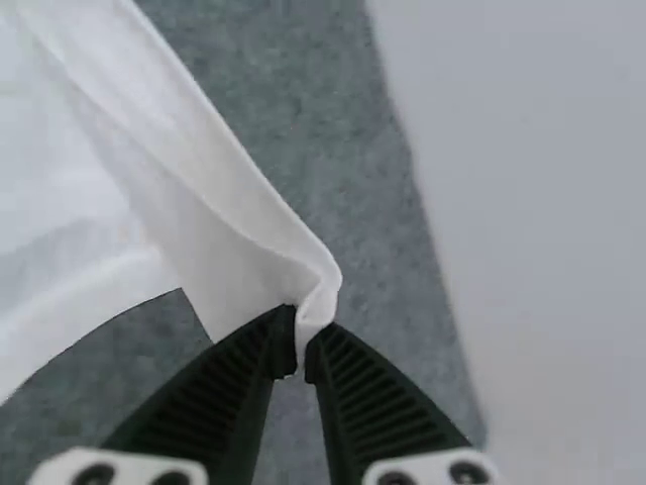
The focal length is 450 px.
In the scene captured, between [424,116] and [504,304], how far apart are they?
20.3cm

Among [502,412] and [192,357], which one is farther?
[502,412]

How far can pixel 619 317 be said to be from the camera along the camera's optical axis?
0.383 meters

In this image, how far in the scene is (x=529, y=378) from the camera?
48.2cm

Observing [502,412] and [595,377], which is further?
[502,412]

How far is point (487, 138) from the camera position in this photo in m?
0.359

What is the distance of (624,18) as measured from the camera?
277 millimetres

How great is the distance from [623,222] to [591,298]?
7.9 cm

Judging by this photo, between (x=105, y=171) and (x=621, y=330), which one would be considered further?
(x=621, y=330)

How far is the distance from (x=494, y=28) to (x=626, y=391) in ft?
1.106

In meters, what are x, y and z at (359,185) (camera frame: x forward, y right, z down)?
(0.344, 0.021, -0.044)

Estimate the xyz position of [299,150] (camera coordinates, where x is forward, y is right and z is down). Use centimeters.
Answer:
(29.8, -2.2, -6.1)

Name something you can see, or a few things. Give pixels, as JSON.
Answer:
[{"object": "white shirt", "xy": [183, 202]}]

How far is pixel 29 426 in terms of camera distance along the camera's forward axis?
0.677 feet

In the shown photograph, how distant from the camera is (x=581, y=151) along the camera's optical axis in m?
0.329

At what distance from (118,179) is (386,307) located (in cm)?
25.1

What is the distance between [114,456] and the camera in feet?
0.237

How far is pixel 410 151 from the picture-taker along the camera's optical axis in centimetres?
38.6
